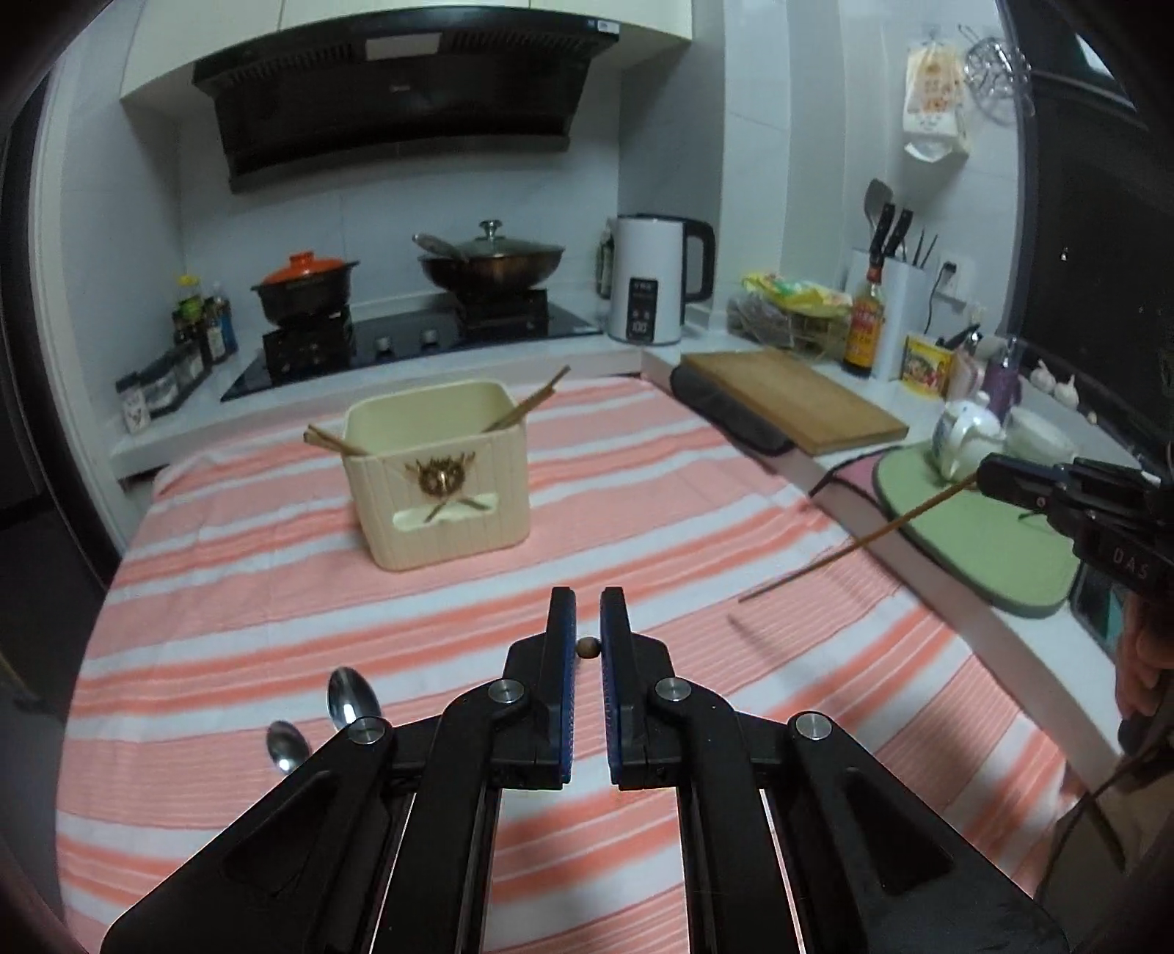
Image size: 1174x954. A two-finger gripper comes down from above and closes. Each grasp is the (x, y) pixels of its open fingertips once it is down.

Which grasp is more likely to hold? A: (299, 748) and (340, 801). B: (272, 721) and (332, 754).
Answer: B

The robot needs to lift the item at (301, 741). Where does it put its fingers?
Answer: [[269, 778], [312, 725]]

